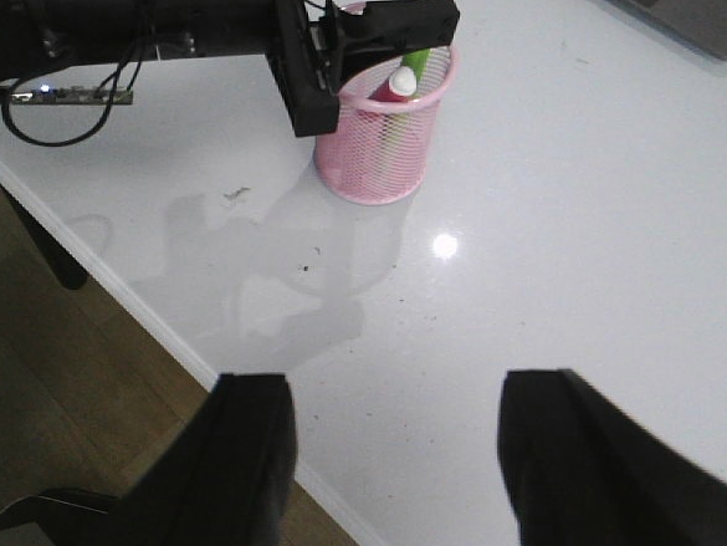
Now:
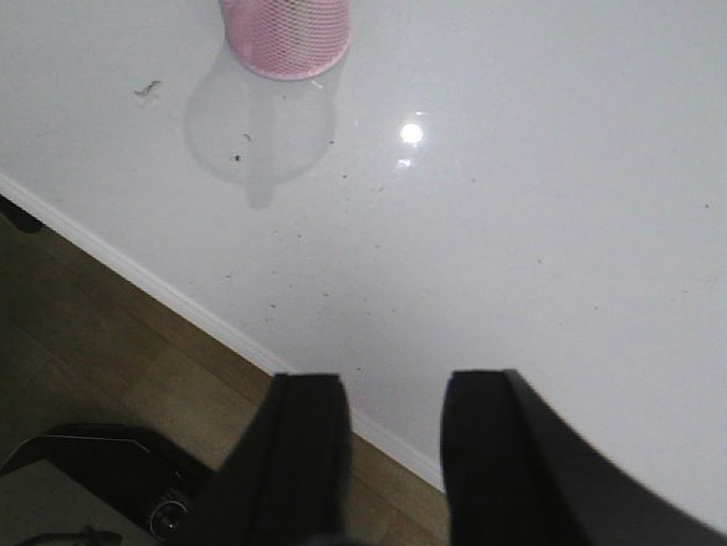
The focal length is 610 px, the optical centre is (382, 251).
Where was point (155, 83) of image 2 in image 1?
[244, 190]
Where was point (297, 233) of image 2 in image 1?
[349, 347]
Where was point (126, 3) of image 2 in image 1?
[230, 115]
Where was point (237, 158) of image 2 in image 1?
[305, 268]
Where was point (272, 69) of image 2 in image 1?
[350, 192]
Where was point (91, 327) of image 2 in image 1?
[107, 392]
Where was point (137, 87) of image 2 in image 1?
[227, 191]
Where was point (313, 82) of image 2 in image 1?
[384, 209]
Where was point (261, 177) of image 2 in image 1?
[324, 289]
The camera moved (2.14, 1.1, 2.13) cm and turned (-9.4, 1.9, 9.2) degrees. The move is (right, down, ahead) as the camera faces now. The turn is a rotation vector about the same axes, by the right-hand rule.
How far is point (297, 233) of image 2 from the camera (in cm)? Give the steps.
Same point in image 1: (349, 347)
Lens distortion: small
Corrected for the turn = (349, 347) rotated by (9.4, -1.9, -9.2) degrees = (337, 252)
Shift in x = 337 − 297 = 40 px
Pixels from centre = 337 − 382 = -45 px
Depth = (focal length × move right − pixels from centre × move ahead) ÷ shift = (610 × 2.14 − (-45) × 2.13) ÷ 40 = (1305.4 − (-95.85)) ÷ 40 = 1401.25 ÷ 40 = 35.0 cm
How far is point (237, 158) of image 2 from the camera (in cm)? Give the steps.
Same point in image 1: (305, 268)
Lens distortion: small
Corrected for the turn = (305, 268) rotated by (9.4, -1.9, -9.2) degrees = (279, 182)
Shift in x = 279 − 237 = 42 px
Pixels from centre = 279 − 382 = -103 px
Depth = (focal length × move right − pixels from centre × move ahead) ÷ shift = (610 × 2.14 − (-103) × 2.13) ÷ 42 = (1305.4 − (-219.39)) ÷ 42 = 1524.79 ÷ 42 = 36.3 cm
